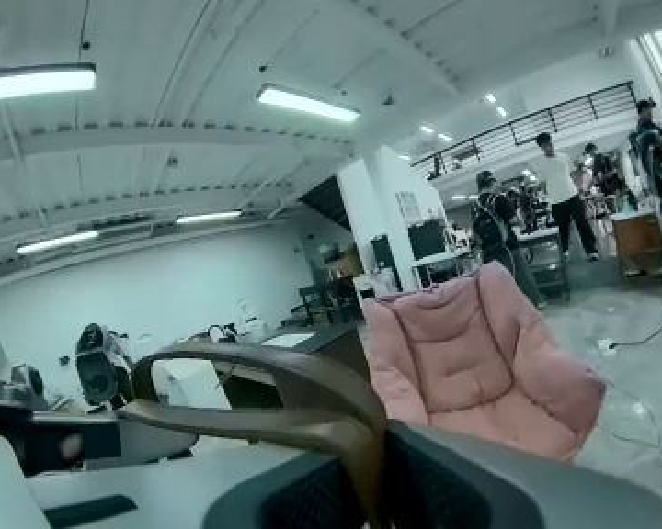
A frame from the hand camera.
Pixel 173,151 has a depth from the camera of 303 cm.
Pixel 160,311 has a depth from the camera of 473 cm.
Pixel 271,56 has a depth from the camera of 202 cm.
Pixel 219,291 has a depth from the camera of 531 cm.
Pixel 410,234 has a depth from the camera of 404 cm.
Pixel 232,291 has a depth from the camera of 544 cm.
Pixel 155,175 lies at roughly 340 cm from the camera.
